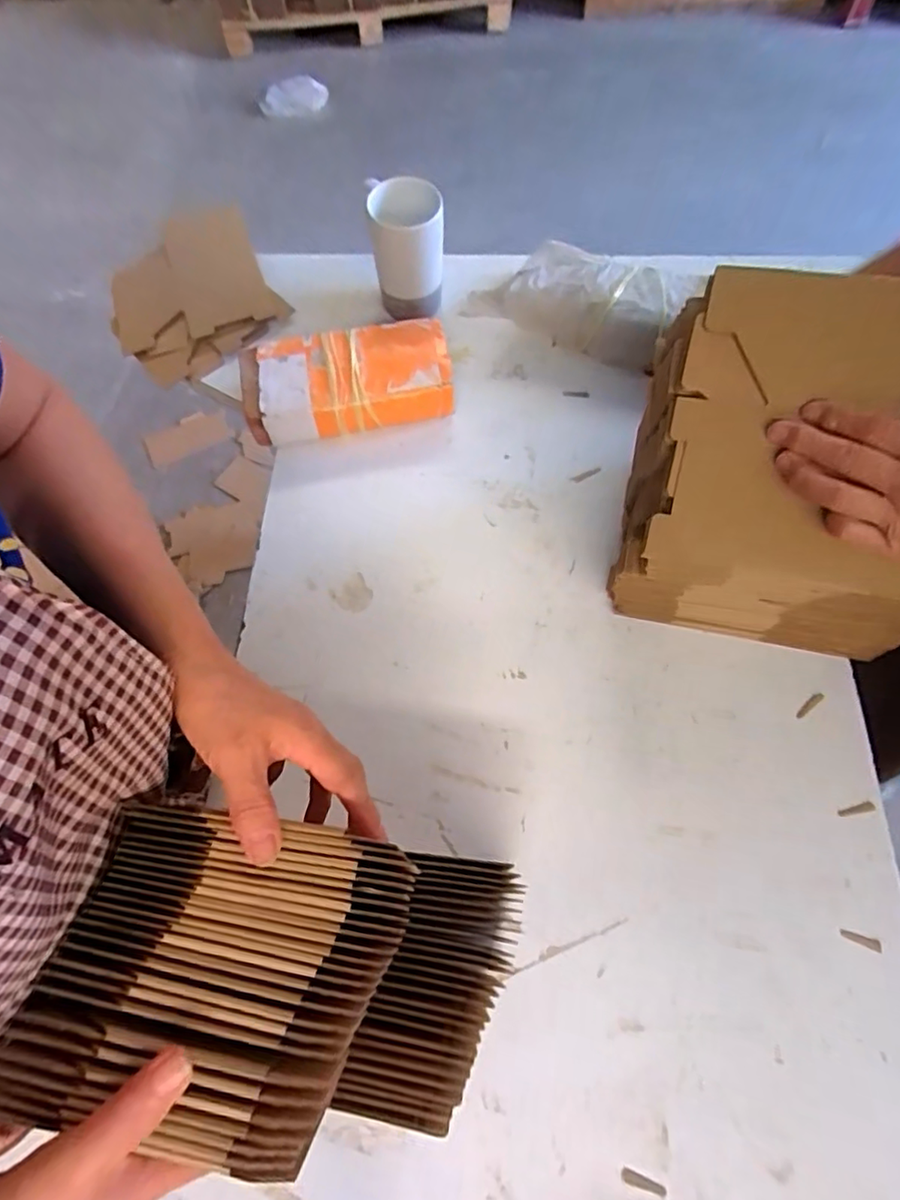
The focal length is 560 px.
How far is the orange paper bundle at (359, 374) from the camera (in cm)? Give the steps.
Edge pixels: (242, 398), (452, 367)
Physical size ~ 24.5 cm
Size in the image = sqrt((452 - 242)**2 + (398 - 367)**2) = 212 px
Depth = focal length * physical size / size in the image = 560 * 24.5 / 212 = 64.7 cm
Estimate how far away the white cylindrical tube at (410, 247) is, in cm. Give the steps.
Edge pixels: (402, 175), (416, 319)
Physical size ~ 17.1 cm
Size in the image = sqrt((416 - 402)**2 + (319 - 175)**2) = 145 px
Depth = focal length * physical size / size in the image = 560 * 17.1 / 145 = 66.0 cm
